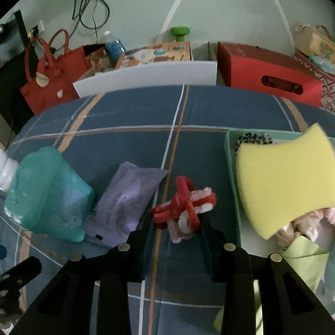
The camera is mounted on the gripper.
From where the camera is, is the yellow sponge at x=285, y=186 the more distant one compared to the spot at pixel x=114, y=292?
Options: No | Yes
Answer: Yes
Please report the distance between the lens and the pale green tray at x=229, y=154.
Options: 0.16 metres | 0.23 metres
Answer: 0.16 metres
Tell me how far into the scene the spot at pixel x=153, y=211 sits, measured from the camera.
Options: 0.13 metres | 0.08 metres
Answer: 0.13 metres
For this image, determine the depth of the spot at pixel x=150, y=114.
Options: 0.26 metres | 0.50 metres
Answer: 0.26 metres
